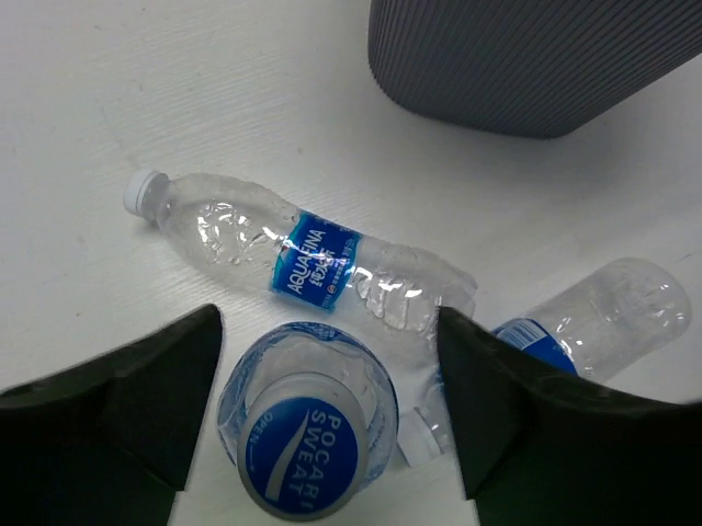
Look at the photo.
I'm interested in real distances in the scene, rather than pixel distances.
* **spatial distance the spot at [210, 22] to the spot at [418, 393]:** 32.4 centimetres
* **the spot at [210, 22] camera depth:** 33.4 centimetres
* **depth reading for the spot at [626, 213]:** 34.9 centimetres
